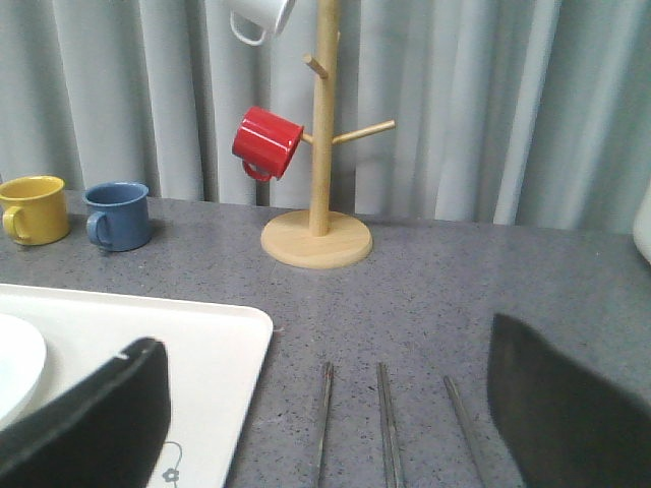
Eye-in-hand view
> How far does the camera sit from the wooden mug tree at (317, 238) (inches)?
25.8 in.
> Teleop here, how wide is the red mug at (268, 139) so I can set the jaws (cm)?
About 7.2 cm, judging by the image.
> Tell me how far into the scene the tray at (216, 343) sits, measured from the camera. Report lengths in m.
0.478 m from the camera.
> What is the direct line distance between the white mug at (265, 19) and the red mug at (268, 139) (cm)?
Straight line: 13.1 cm.
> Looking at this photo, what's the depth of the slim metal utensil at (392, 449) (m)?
Close to 0.382 m.
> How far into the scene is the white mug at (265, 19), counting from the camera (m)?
Somewhere near 0.530 m.
